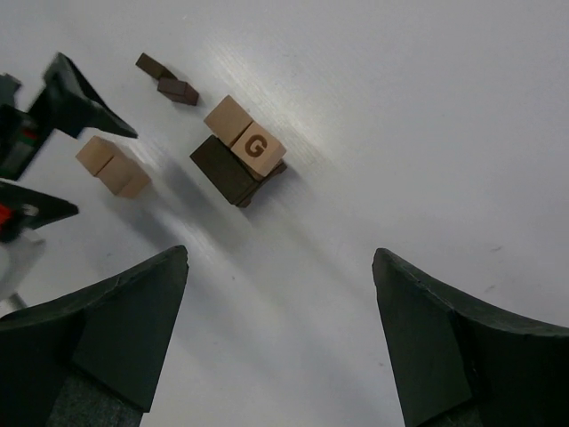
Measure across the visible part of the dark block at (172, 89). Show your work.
Actual size ~ 3.8 cm
Edge pixels: (158, 86), (198, 96)
Apparent size = sqrt((198 - 158)**2 + (96 - 86)**2) = 41 px
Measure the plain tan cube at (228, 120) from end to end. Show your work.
Actual size ~ 3.0 cm
Edge pixels: (215, 134), (242, 108)
Apparent size = sqrt((242 - 215)**2 + (134 - 108)**2) = 37 px
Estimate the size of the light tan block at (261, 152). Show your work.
Actual size ~ 3.7 cm
Edge pixels: (242, 136), (276, 164)
Apparent size = sqrt((276 - 242)**2 + (164 - 136)**2) = 44 px
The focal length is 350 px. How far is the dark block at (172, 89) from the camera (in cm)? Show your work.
Distance from the camera = focal length * actual size / apparent size = 350 * 3.8 / 41 = 32.4 cm
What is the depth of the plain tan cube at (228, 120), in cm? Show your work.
Distance from the camera = focal length * actual size / apparent size = 350 * 3.0 / 37 = 28.4 cm
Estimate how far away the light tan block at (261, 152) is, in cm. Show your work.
Distance from the camera = focal length * actual size / apparent size = 350 * 3.7 / 44 = 29.4 cm
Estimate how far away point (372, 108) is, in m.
0.336
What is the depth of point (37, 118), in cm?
19.8
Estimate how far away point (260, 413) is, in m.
0.342
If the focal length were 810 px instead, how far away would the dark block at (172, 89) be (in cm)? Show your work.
Distance from the camera = focal length * actual size / apparent size = 810 * 3.8 / 41 = 75.1 cm
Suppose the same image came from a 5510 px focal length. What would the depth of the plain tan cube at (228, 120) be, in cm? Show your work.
Distance from the camera = focal length * actual size / apparent size = 5510 * 3.0 / 37 = 446.8 cm
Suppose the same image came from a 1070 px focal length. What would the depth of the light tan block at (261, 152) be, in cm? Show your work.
Distance from the camera = focal length * actual size / apparent size = 1070 * 3.7 / 44 = 90.0 cm
